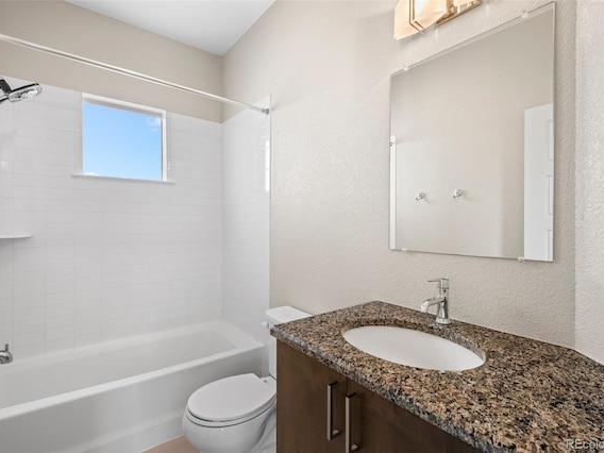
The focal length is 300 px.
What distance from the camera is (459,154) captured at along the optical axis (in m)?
1.14

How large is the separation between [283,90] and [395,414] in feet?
6.42

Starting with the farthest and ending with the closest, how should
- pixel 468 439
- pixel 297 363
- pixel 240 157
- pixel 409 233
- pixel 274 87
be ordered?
pixel 240 157
pixel 274 87
pixel 409 233
pixel 297 363
pixel 468 439

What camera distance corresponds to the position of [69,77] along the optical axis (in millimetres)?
2161

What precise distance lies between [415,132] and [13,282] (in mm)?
2604

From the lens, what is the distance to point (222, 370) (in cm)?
199

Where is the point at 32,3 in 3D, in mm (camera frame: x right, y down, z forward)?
(-1839, -1520, 2015)

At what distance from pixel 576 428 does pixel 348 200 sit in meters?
1.18

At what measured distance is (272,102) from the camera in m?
2.17

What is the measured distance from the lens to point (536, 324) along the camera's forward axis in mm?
954

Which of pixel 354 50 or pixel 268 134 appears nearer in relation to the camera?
pixel 354 50

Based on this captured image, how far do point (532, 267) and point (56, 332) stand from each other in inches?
110

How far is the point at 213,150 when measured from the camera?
9.24 feet

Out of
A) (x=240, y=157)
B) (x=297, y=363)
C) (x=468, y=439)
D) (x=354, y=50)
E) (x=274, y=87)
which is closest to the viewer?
(x=468, y=439)

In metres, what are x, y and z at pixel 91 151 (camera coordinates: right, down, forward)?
(-1.61, -0.58, 2.28)

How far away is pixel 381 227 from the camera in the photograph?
1.42 metres

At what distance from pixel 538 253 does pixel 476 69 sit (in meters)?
0.67

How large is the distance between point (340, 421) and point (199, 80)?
114 inches

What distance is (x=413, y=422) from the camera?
64cm

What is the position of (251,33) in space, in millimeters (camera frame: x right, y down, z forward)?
(-405, -1544, 2406)

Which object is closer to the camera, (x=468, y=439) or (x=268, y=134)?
(x=468, y=439)

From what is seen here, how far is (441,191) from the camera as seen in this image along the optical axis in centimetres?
120

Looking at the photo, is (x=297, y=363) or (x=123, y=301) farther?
(x=123, y=301)
